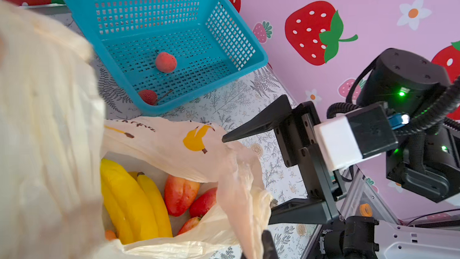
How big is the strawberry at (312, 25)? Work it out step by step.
True size ≈ 17.0 cm
Edges: (300, 9), (335, 55)
Apparent size = √((335 - 300)² + (55 - 9)²) = 58 px
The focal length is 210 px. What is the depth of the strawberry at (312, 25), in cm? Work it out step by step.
Depth = focal length · true size / apparent size = 210 · 17.0 / 58 = 61.6 cm
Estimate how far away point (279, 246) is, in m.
0.47
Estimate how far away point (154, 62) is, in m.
0.49
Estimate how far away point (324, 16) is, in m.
0.60
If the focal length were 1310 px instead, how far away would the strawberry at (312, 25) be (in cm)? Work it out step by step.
Depth = focal length · true size / apparent size = 1310 · 17.0 / 58 = 384.0 cm
